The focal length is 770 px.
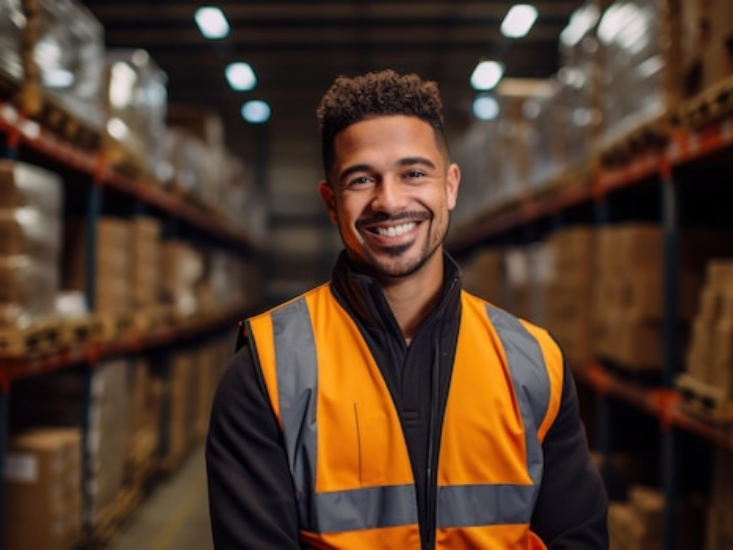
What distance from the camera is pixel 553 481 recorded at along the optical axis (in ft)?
7.00

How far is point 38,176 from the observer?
398 cm

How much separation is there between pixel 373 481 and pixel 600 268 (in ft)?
11.2

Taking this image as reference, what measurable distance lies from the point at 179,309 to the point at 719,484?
5.26 m

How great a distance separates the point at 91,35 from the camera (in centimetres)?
493

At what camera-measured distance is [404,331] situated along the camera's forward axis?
88.9 inches

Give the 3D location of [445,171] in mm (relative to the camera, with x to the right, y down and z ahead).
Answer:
(234, -306, 2266)

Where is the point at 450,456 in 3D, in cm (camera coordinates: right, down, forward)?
(22, 48, 202)

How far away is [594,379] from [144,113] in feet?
13.4

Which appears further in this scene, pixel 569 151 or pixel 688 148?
pixel 569 151

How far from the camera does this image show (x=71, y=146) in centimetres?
461

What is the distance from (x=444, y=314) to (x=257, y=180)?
14.9m

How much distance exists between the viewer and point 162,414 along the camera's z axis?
301 inches

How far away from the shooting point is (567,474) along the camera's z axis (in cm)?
213

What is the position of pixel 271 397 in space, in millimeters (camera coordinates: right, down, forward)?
(-246, 318, 2000)

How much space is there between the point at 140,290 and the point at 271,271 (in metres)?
10.7

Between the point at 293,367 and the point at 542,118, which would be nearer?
the point at 293,367

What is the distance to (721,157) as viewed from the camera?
12.6ft

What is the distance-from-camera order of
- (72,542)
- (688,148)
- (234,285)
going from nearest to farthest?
(688,148)
(72,542)
(234,285)

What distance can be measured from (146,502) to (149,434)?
621 millimetres

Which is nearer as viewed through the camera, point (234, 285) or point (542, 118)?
point (542, 118)

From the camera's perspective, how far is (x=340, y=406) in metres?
2.01

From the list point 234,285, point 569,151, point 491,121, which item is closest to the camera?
point 569,151
